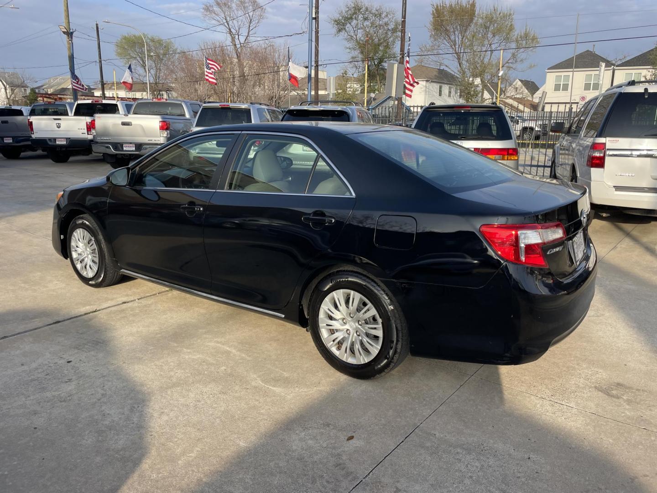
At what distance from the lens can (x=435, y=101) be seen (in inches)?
2302

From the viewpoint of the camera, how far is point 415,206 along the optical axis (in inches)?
122

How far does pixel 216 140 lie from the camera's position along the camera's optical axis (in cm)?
415

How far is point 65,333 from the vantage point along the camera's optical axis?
13.7ft

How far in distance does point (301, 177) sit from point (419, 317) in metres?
1.25

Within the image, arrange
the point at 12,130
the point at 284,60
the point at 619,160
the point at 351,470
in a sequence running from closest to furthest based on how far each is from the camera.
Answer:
the point at 351,470
the point at 619,160
the point at 12,130
the point at 284,60

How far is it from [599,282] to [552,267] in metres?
2.76

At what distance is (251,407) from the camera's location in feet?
10.4

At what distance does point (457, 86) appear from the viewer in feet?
156

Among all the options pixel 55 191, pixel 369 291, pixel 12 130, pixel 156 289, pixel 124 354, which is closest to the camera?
pixel 369 291

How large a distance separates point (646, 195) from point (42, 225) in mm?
8269

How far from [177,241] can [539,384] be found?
2821 mm

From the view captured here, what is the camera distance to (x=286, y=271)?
360 cm

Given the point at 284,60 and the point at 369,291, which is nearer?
the point at 369,291

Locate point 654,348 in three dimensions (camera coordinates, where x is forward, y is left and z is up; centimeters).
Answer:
(390, -238, -74)

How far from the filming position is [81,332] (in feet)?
13.8

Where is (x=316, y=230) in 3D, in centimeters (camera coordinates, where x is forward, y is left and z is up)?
(340, 7, 10)

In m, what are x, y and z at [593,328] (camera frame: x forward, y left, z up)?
(4.27, -2.12, -0.66)

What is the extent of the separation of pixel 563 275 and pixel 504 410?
2.80ft

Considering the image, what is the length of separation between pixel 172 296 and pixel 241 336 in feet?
4.08

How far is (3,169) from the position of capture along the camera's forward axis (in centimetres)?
1533

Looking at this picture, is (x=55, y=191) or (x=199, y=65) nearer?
(x=55, y=191)

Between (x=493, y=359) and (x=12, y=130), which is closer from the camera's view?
(x=493, y=359)
